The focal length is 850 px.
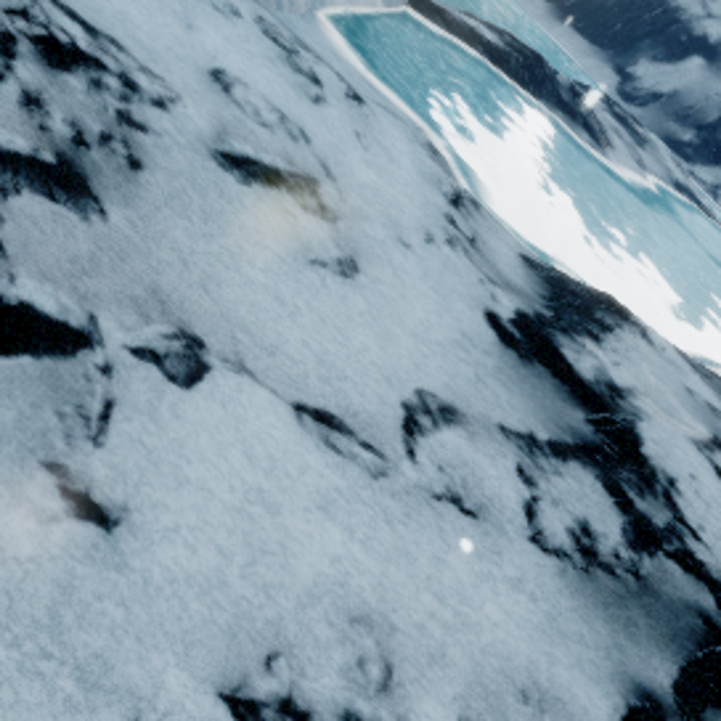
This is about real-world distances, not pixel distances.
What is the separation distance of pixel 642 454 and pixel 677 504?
54 cm

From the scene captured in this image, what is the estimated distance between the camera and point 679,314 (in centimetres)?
1903

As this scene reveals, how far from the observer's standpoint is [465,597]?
525 centimetres

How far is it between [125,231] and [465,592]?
2.95 metres

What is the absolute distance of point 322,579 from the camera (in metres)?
4.41

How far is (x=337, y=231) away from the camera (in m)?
7.55

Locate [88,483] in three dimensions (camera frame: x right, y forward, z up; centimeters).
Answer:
(-123, 366, -56)

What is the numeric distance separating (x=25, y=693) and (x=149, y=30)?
6.24m

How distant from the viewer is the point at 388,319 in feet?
23.7

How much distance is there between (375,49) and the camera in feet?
52.2

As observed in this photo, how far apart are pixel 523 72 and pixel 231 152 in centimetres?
1842

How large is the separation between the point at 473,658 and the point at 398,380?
7.28ft

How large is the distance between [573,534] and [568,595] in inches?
23.7

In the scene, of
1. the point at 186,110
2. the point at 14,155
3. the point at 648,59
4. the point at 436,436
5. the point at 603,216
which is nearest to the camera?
the point at 14,155

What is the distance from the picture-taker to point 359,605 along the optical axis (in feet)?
14.7

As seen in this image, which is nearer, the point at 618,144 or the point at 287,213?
the point at 287,213

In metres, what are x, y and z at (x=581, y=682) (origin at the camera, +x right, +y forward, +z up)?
(1.23, 5.43, -1.89)

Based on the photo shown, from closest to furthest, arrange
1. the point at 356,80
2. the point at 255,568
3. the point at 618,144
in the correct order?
the point at 255,568
the point at 356,80
the point at 618,144

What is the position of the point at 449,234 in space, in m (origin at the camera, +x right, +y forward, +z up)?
(0.88, 9.71, 1.39)

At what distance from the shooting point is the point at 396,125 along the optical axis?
11548 mm

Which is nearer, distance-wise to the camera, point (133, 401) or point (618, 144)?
point (133, 401)

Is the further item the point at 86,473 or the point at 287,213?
the point at 287,213

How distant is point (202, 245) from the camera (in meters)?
5.72
